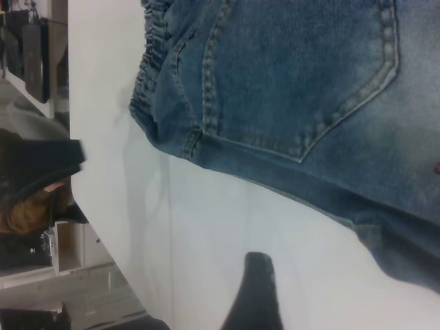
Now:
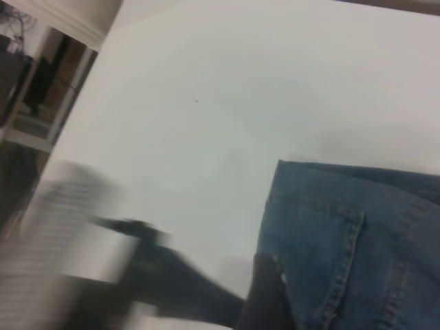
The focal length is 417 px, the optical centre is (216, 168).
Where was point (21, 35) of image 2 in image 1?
[32, 1]
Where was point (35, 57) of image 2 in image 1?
[49, 17]
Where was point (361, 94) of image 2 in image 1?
out of view
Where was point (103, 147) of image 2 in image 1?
[101, 73]
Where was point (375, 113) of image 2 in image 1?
out of view
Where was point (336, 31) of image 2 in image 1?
out of view
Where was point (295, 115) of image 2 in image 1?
out of view
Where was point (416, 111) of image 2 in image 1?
out of view
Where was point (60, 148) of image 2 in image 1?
[73, 94]
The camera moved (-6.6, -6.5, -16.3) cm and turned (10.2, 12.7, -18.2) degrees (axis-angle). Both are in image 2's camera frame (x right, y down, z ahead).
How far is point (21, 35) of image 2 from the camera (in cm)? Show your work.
Match in image 1: (32, 1)
Lens distortion: small
With the camera's turn undone = (32, 1) rotated by (-10.2, -12.7, 18.2) degrees = (-17, 3)
Shift in x = -17 - 21 = -38 px
Pixels from centre = -17 - 216 = -233 px
Depth = (focal length * move right - pixels from centre * move ahead) / shift = (417 * (-6.6) - (-233) * (-16.3)) / (-38) = (-2752.2 - 3797.9) / (-38) = -6550.1 / (-38) = 172.4 cm
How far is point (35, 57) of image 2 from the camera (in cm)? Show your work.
Match in image 1: (49, 17)
Lens distortion: small
With the camera's turn undone = (49, 17) rotated by (-10.2, -12.7, 18.2) degrees = (-5, 24)
Shift in x = -5 - 35 = -40 px
Pixels from centre = -5 - 216 = -221 px
Depth = (focal length * move right - pixels from centre * move ahead) / shift = (417 * (-6.6) - (-221) * (-16.3)) / (-40) = (-2752.2 - 3602.3) / (-40) = -6354.5 / (-40) = 158.9 cm
